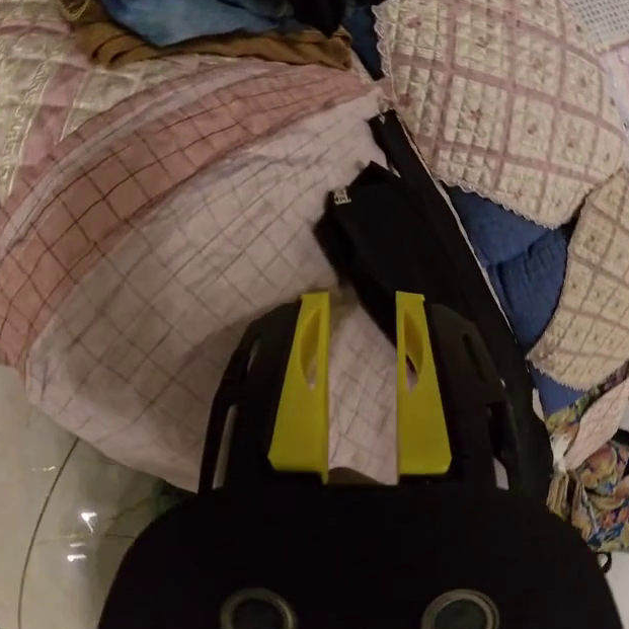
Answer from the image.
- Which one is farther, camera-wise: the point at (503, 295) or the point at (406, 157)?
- the point at (503, 295)
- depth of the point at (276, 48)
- 33.5 centimeters
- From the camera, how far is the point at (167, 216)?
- 19.2 centimeters
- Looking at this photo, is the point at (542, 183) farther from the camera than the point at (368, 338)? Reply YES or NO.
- YES
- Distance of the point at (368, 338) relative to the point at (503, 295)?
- 103.7 centimeters
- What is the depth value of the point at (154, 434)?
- 21.2 centimeters
